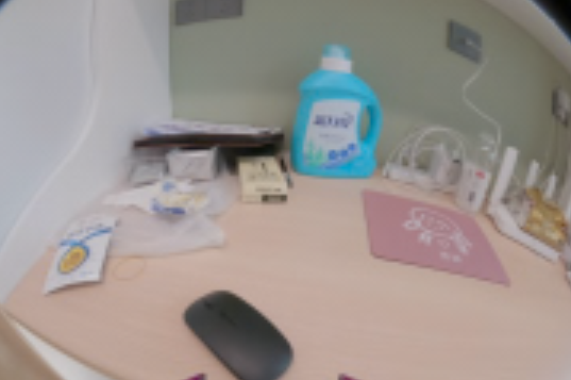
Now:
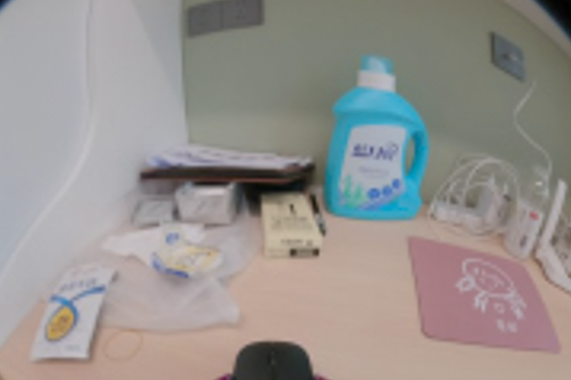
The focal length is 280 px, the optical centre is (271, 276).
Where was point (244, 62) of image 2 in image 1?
[224, 48]
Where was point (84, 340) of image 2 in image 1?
[96, 266]
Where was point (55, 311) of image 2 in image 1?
[66, 251]
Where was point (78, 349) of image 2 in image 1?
[91, 273]
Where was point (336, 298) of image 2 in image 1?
[300, 229]
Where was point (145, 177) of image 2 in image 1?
[138, 145]
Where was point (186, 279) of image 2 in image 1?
[181, 215]
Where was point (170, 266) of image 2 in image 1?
[168, 206]
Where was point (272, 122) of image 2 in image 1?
[247, 99]
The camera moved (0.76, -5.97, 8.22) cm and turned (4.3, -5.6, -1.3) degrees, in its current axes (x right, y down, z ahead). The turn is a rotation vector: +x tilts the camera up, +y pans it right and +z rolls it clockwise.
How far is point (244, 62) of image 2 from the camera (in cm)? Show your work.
Same point in image 1: (224, 48)
Lens distortion: too large to triangulate
Estimated depth: about 43.9 cm
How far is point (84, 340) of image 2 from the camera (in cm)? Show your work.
Same point in image 1: (96, 266)
Lens distortion: too large to triangulate
Estimated depth: about 23.4 cm
